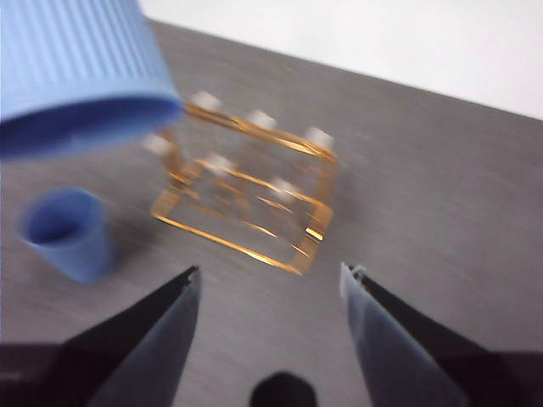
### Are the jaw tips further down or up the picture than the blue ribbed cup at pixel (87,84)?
down

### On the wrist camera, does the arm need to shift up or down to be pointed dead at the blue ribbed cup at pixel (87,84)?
up

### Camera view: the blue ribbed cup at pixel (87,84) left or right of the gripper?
left

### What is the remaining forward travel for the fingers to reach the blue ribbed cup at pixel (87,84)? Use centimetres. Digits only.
2.6

